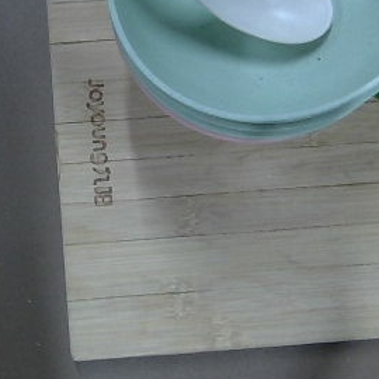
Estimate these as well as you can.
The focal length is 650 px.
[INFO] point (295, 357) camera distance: 38 cm
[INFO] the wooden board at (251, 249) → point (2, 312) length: 14 cm
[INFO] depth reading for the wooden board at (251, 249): 37 cm
